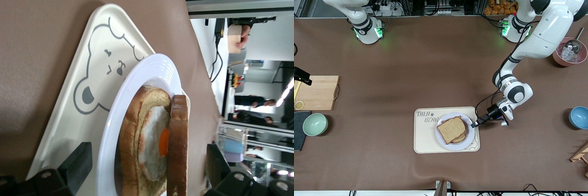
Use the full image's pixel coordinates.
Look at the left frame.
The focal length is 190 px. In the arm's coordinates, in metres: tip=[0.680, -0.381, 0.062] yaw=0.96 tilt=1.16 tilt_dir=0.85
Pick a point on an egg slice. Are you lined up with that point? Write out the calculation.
Egg slice: pixel (150, 151)
Spot straight below the gripper: (115, 145)
Offset right in the image ≈ 0.042 m
Offset up in the image ≈ -0.025 m
Image right, in the arm's axes = (cos(yaw), sin(yaw)) = (cos(0.96), sin(0.96)) = (0.574, 0.819)
Image up, in the arm's axes = (-sin(yaw), cos(yaw)) = (-0.819, 0.574)
Move = offset right * image right + offset up * image up = 0.042 * (0.574, 0.819) + (-0.025) * (-0.819, 0.574) = (0.045, 0.020) m
New position = tip + move = (0.680, -0.381) + (0.045, 0.020) = (0.725, -0.361) m
Length of the move = sqrt(0.045^2 + 0.020^2) = 0.049 m
Lined up (within 0.02 m)? 0.049 >= 0.02, so no
